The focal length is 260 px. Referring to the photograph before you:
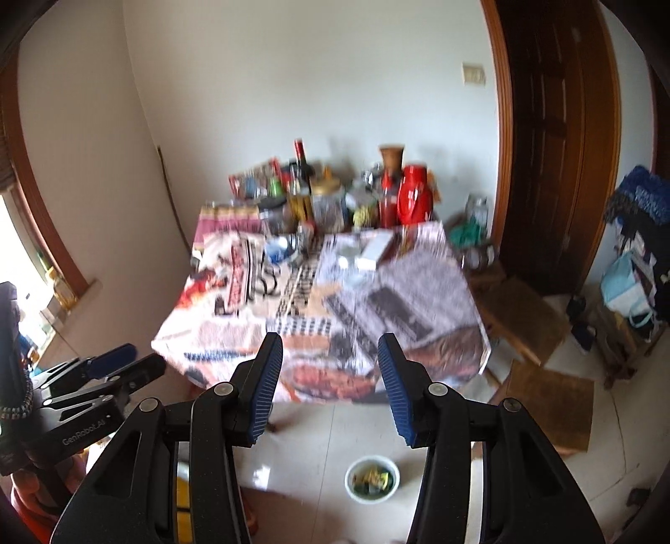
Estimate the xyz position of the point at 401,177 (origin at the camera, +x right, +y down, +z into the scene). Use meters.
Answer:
(0.223, -0.299, 0.714)

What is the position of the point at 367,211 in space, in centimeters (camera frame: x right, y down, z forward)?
(12.2, -19.6, 75.9)

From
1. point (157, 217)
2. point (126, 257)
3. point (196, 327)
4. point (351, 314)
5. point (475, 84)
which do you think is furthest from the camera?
point (157, 217)

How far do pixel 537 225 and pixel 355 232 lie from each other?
1.646 metres

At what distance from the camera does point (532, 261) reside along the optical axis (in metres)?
1.580

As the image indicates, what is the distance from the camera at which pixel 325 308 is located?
55.5 cm

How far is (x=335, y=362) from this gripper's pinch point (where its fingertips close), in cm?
33.7

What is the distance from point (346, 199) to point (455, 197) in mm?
512

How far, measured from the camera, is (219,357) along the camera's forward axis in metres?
0.501

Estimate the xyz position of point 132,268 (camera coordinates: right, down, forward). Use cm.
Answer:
(-83.9, -3.3, 88.0)

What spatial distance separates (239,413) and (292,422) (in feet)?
3.799

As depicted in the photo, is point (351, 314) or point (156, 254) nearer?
point (351, 314)

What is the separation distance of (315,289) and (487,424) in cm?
54.9

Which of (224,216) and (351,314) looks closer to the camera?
(351,314)

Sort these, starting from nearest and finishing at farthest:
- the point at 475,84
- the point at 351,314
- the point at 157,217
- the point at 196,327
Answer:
the point at 351,314 < the point at 196,327 < the point at 475,84 < the point at 157,217

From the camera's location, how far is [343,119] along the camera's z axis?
843 mm

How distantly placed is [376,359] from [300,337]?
0.160 metres

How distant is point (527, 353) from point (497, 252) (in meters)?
0.448

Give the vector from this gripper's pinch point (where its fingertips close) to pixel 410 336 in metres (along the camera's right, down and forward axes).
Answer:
(0.151, 0.074, 0.322)

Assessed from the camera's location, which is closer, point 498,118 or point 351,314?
point 351,314

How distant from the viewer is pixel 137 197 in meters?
0.888

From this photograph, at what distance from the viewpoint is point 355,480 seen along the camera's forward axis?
2.386 ft

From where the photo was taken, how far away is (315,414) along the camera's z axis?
1.060 m

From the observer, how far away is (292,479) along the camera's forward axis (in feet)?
2.697

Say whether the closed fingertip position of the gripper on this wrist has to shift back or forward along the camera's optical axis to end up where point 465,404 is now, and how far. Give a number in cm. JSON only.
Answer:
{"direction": "back", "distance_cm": 6.0}

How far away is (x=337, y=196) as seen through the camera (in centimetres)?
74.3

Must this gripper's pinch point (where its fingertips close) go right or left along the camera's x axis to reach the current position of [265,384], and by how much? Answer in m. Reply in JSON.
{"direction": "left", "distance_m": 0.025}
